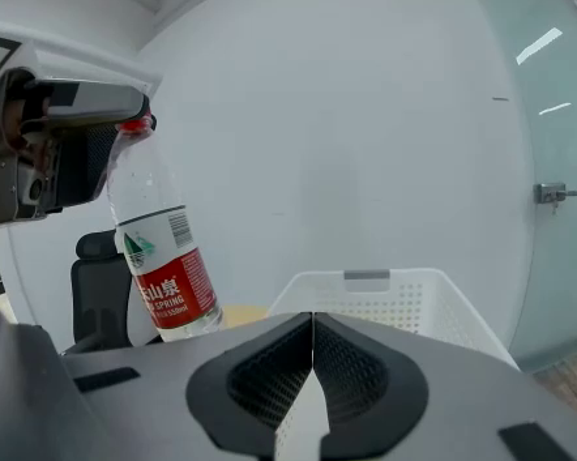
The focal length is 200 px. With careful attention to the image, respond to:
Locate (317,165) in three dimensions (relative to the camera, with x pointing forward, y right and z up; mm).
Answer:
(772, 117, 268)

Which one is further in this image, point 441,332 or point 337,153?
point 337,153

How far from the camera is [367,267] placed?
2.592ft

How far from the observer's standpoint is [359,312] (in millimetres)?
335

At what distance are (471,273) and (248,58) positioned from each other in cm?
143.9

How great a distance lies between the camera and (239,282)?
1069mm

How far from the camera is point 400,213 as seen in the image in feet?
2.275

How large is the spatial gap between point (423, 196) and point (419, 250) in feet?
0.720

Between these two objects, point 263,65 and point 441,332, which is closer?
point 441,332

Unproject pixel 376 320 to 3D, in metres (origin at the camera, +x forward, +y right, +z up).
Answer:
(0.325, 0.157, -0.168)

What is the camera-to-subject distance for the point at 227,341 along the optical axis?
77 mm

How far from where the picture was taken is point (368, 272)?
1.046 feet

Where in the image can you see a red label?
[166, 274]

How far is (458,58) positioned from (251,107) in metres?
0.942

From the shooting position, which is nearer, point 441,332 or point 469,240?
point 441,332

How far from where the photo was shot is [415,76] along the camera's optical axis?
53.8cm

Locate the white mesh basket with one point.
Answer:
(387, 299)

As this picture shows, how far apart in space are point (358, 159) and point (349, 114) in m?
0.191

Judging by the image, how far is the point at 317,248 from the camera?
0.855m
